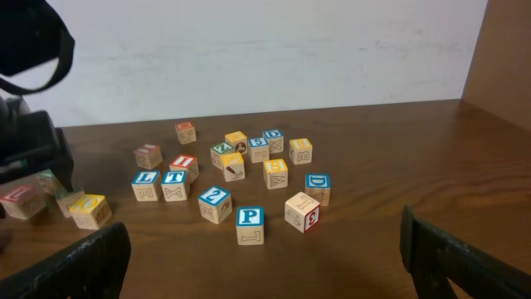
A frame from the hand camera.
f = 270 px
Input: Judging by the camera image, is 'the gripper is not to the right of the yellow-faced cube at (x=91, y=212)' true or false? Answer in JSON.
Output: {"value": "false"}
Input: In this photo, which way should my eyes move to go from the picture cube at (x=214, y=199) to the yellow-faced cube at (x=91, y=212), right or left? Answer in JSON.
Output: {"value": "left"}
